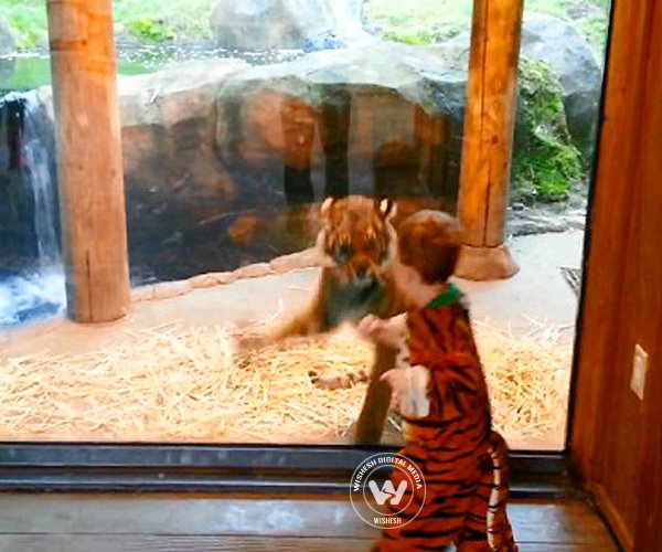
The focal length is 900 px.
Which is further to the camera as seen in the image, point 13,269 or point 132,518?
point 13,269

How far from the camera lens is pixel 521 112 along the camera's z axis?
2709mm

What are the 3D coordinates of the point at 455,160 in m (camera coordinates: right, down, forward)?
(0.38, -0.35, 2.74)

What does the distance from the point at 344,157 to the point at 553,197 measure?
65 centimetres

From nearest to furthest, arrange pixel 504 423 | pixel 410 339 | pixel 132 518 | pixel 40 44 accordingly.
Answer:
pixel 410 339
pixel 132 518
pixel 504 423
pixel 40 44

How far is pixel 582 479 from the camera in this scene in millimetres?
2021

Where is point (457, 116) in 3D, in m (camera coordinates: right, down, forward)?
(0.39, -0.49, 2.75)

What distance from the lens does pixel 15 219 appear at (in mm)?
2965

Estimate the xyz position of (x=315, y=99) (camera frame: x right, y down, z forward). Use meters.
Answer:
(-0.05, -0.54, 2.76)

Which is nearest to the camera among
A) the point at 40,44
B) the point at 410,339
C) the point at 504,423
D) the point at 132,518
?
the point at 410,339

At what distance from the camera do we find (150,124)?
9.55 ft

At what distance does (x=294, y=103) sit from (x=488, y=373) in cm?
102

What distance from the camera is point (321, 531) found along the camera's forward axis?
185 centimetres

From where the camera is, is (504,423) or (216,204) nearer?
(504,423)

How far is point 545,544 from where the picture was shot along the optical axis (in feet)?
5.95

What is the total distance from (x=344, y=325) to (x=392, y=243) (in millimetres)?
383

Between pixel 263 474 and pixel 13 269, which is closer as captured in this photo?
pixel 263 474

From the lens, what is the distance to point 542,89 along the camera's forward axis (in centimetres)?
255

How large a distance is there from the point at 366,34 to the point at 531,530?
4.51ft

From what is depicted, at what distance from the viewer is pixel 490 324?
263 centimetres

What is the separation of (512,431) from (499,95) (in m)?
1.10

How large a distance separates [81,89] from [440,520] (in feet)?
6.23

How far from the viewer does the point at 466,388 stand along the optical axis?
4.81 feet
